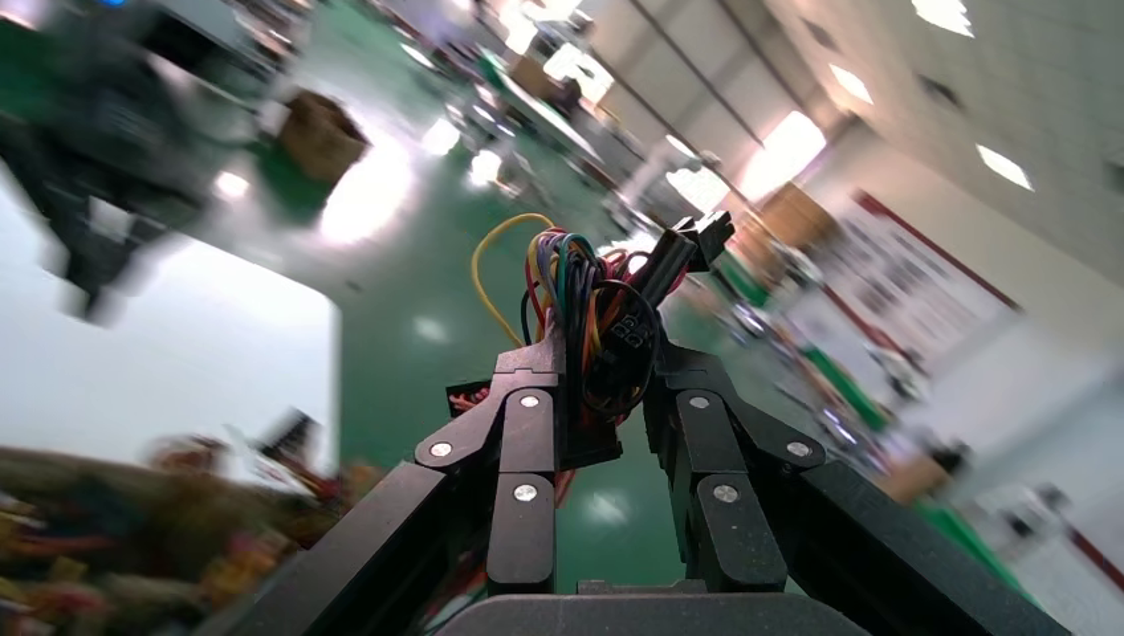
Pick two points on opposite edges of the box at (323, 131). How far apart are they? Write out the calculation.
Actual size ~ 39.7 cm
Edges: (294, 161), (344, 111)
Size in pixels = sqrt((344 - 294)**2 + (161 - 111)**2) = 71 px
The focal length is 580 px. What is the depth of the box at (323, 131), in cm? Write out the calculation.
Depth = focal length * actual size / size in pixels = 580 * 39.7 / 71 = 324.3 cm
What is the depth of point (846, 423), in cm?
637.4
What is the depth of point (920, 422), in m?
5.89
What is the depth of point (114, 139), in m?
0.35
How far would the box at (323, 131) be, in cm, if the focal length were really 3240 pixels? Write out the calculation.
Depth = focal length * actual size / size in pixels = 3240 * 39.7 / 71 = 1811.7 cm
